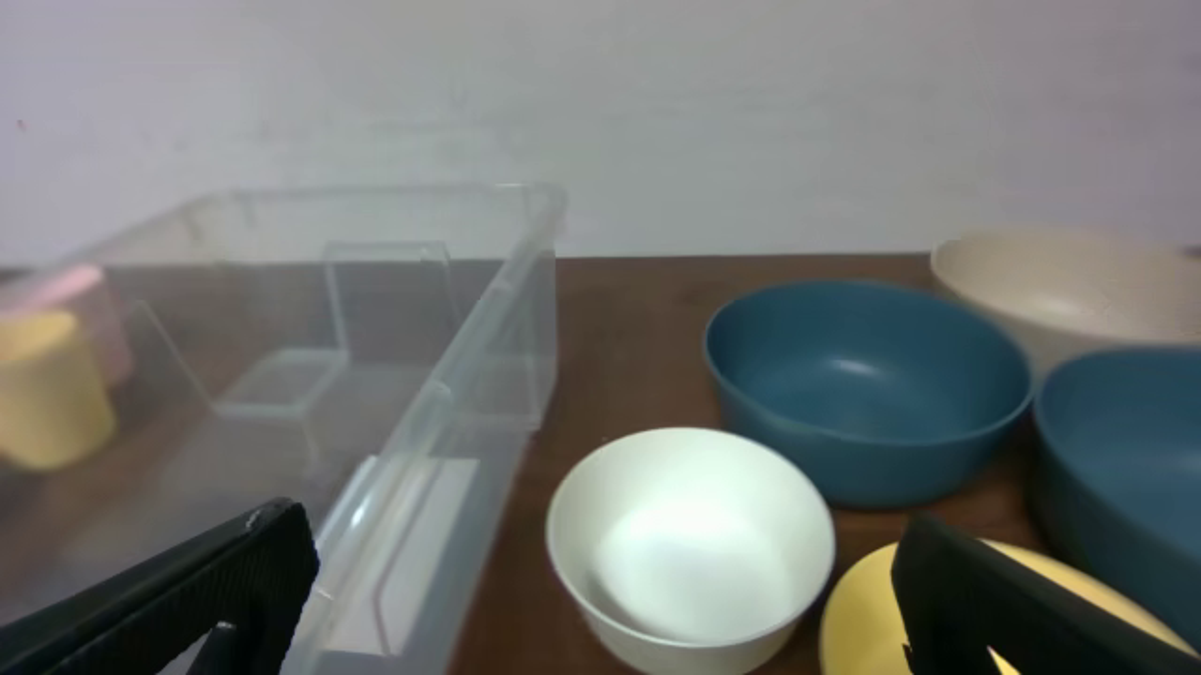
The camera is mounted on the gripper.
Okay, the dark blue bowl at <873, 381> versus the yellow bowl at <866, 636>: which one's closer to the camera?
Pretty sure it's the yellow bowl.
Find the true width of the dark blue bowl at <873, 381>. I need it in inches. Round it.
6in
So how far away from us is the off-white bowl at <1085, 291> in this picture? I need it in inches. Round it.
Looks like 17in.
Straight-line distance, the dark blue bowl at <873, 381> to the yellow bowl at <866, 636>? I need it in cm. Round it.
~20cm
